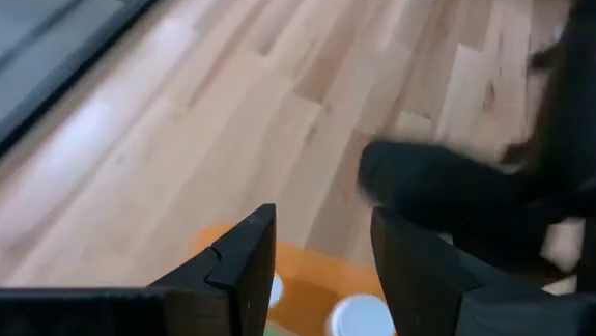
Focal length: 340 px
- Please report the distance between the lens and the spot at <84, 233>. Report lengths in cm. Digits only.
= 30.9
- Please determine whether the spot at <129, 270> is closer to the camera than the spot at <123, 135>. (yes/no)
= Yes.
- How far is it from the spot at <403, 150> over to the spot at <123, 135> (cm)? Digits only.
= 33.0
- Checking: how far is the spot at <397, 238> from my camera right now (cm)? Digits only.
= 8.6
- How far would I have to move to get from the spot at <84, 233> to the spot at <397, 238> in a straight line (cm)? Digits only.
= 31.8
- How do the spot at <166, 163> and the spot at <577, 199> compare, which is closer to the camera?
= spot at <577, 199>
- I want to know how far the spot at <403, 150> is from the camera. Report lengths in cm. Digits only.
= 13.0
